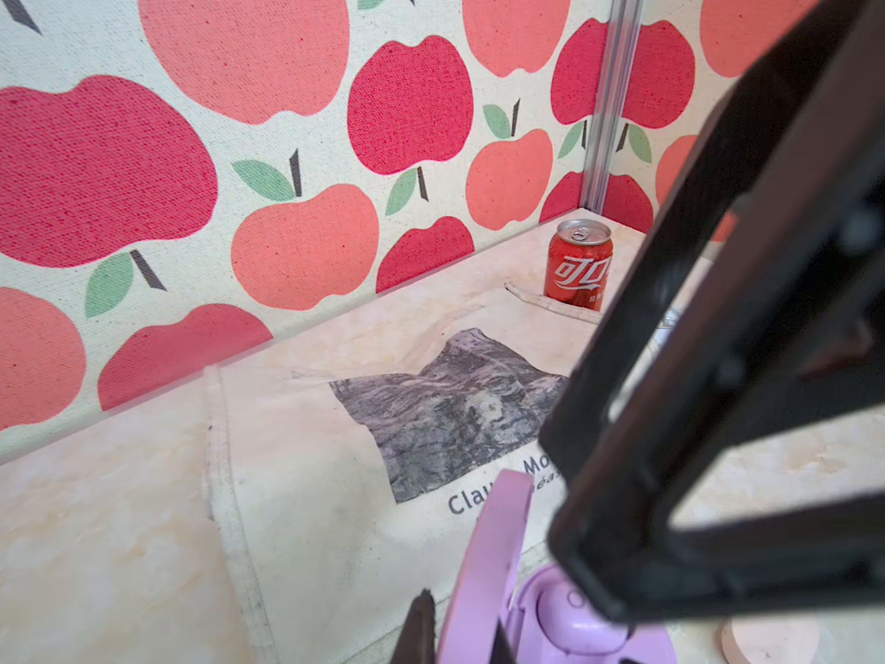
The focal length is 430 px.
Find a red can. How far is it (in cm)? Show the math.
Pixel: (581, 245)
Edges: (548, 255), (608, 268)
Size in the image = √((608 - 548)² + (268 - 255)²) = 61 px
True size ≈ 6.2 cm
Depth = focal length · true size / size in the image = 430 · 6.2 / 61 = 43.7 cm
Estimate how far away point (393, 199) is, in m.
0.570
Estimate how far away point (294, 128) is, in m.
0.459
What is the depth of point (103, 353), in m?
0.437
